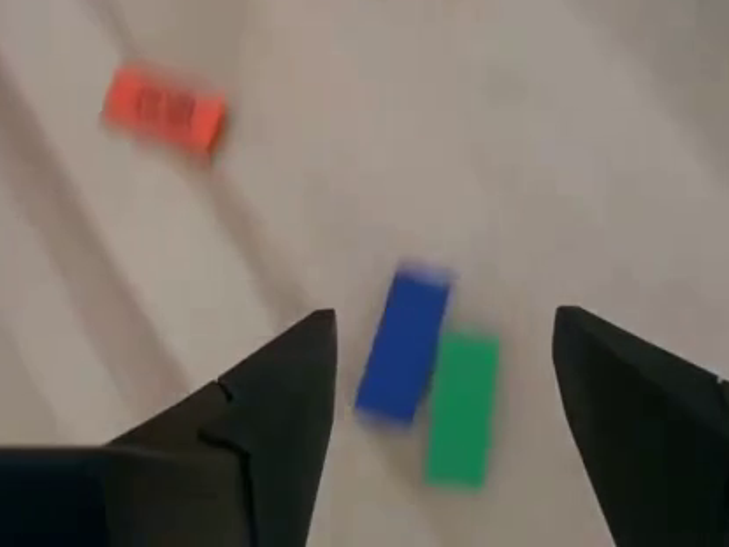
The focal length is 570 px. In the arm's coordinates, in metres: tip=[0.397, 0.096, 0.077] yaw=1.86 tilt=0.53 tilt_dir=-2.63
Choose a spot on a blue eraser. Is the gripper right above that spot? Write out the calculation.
Blue eraser: at (404, 350)
Going straight down, the gripper lands at: (451, 327)
Error right in the picture ≈ -0.016 m
Error up in the picture ≈ -0.008 m
Picture right, in the arm's axes = (cos(yaw), sin(yaw)) = (cos(1.86), sin(1.86)) = (-0.285, 0.958)
Picture up, in the arm's axes = (-sin(yaw), cos(yaw)) = (-0.958, -0.285)
Move = error right · picture right + error up · picture up = -0.016 · (-0.285, 0.958) + (-0.008) · (-0.958, -0.285) = (0.012, -0.013) m
Target = tip + move = (0.397, 0.096) + (0.012, -0.013) = (0.409, 0.083) m
Length of the move = √(0.012² + (-0.013)²) = 0.018 m
Lined up (within 0.02 m)? 0.018 < 0.02, so yes
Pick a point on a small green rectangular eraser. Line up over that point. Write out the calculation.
Small green rectangular eraser: at (462, 400)
Going straight down, the gripper lands at: (451, 327)
Error right in the picture ≈ 0.003 m
Error up in the picture ≈ -0.023 m
Picture right, in the arm's axes = (cos(yaw), sin(yaw)) = (cos(1.86), sin(1.86)) = (-0.285, 0.958)
Picture up, in the arm's axes = (-sin(yaw), cos(yaw)) = (-0.958, -0.285)
Move = error right · picture right + error up · picture up = 0.003 · (-0.285, 0.958) + (-0.023) · (-0.958, -0.285) = (0.021, 0.009) m
Target = tip + move = (0.397, 0.096) + (0.021, 0.009) = (0.418, 0.105) m
Length of the move = √(0.021² + 0.009²) = 0.023 m
Already lined up (within 0.02 m)? 0.023 ≥ 0.02, so no
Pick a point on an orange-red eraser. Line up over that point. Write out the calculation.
Orange-red eraser: at (162, 109)
Going straight down, the gripper lands at: (451, 327)
Error right in the picture ≈ -0.103 m
Error up in the picture ≈ 0.078 m
Picture right, in the arm's axes = (cos(yaw), sin(yaw)) = (cos(1.86), sin(1.86)) = (-0.285, 0.958)
Picture up, in the arm's axes = (-sin(yaw), cos(yaw)) = (-0.958, -0.285)
Move = error right · picture right + error up · picture up = -0.103 · (-0.285, 0.958) + 0.078 · (-0.958, -0.285) = (-0.045, -0.121) m
Target = tip + move = (0.397, 0.096) + (-0.045, -0.121) = (0.352, -0.025) m
Length of the move = √((-0.045)² + (-0.121)²) = 0.129 m
Already lined up (within 0.02 m)? 0.129 ≥ 0.02, so no
